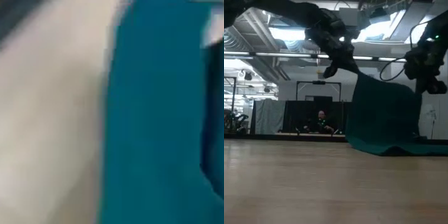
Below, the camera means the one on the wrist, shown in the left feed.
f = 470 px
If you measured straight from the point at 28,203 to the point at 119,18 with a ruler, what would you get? The distance is about 16.4 centimetres.
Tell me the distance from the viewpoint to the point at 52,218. I'd estimate 31.7 centimetres.
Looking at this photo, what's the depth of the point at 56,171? 32.7 centimetres.
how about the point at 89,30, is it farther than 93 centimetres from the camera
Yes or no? no
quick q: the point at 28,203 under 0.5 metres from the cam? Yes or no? yes
